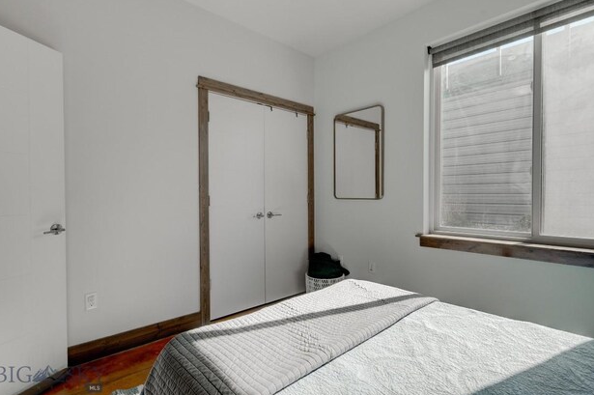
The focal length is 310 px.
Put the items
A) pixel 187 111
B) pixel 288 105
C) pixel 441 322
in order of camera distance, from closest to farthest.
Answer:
pixel 441 322 < pixel 187 111 < pixel 288 105

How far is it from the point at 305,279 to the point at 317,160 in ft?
4.42

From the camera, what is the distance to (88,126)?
208 cm

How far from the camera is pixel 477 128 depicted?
2.45 metres

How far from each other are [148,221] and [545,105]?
2941 mm

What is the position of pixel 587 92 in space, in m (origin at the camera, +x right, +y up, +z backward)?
(1.83, 0.66, -1.95)

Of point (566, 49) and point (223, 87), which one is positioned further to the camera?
point (223, 87)

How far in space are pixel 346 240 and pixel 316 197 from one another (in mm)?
636

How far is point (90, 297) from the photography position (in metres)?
2.09

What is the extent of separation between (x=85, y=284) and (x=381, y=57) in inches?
119

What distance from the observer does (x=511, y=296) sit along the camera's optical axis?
7.14 feet

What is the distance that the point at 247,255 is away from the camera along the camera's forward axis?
9.88 ft

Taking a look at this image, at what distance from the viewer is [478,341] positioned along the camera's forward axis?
1.19 meters

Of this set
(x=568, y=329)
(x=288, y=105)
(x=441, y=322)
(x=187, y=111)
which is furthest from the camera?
(x=288, y=105)

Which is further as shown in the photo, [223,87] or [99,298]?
[223,87]

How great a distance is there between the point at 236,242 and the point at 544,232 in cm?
240

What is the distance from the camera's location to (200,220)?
265cm

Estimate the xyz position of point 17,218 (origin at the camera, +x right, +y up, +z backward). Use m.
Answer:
(-1.50, -0.11, -1.67)

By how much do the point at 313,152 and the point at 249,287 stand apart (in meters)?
1.64

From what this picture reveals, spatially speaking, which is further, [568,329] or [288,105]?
[288,105]

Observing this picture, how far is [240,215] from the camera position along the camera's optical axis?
9.65ft

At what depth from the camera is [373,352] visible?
3.67 ft

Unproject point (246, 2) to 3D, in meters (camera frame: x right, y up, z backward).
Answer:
(-0.41, 1.61, -2.55)
